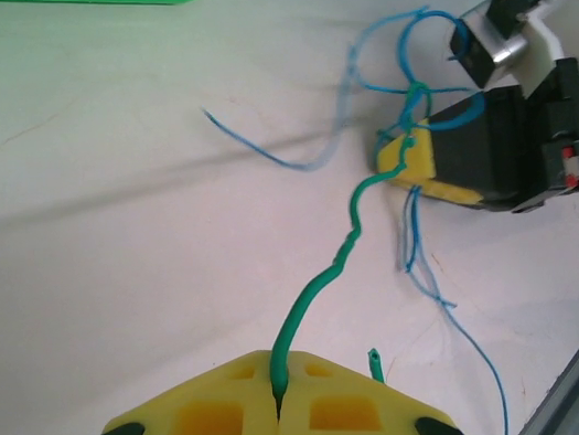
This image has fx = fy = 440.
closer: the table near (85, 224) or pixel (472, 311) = The table near (85, 224)
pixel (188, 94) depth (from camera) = 223 millimetres
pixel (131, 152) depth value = 195 millimetres
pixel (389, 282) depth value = 259 millimetres
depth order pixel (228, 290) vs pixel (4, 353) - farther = Pixel (228, 290)
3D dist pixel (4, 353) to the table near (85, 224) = 55 millimetres
